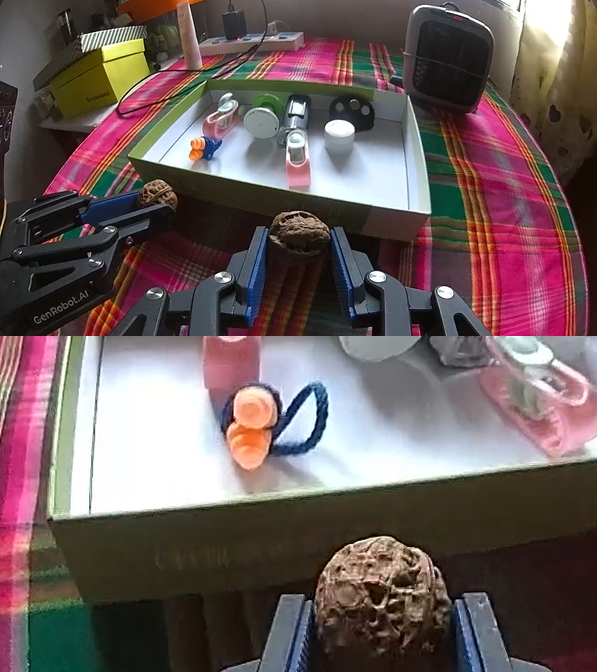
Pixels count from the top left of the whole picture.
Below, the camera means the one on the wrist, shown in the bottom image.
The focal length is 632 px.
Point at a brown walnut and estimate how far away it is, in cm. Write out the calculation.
Position in the image: (383, 598)
Edge pixels: (318, 630), (445, 582)
Size in pixels = √((445 - 318)² + (630 - 582)²) = 136 px
True size ≈ 2.5 cm
Depth = focal length × true size / size in pixels = 632 × 2.5 / 136 = 11.6 cm
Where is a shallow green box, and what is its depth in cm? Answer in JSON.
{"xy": [219, 551], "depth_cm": 14.0}
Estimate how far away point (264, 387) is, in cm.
18.1
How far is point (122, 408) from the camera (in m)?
0.190
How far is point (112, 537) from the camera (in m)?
0.126
